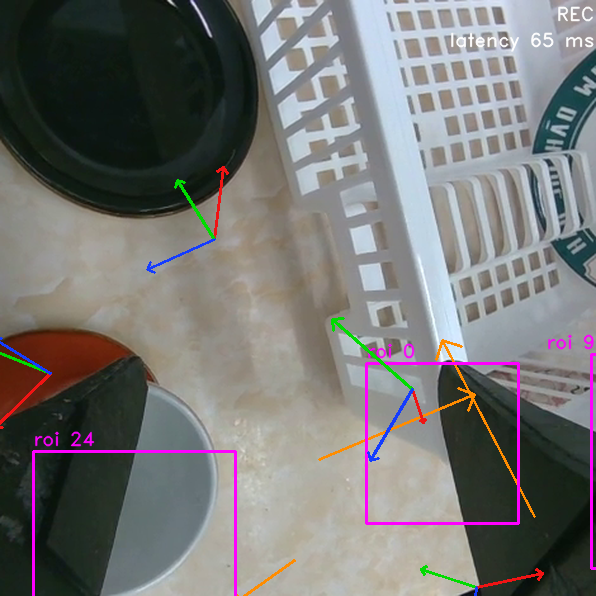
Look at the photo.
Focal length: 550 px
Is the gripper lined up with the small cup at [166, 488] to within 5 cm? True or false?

False.

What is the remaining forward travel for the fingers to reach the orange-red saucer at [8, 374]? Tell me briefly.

The orange-red saucer at [8, 374] is 6.5 cm ahead.

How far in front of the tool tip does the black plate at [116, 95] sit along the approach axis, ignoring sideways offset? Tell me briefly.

Around 19.5 cm forward.

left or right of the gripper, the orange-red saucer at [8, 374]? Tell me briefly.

That's left.

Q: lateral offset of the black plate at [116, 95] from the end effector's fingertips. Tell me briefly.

About 9.4 cm left, I think.

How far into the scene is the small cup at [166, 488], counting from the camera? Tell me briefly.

Close to 22.0 cm.

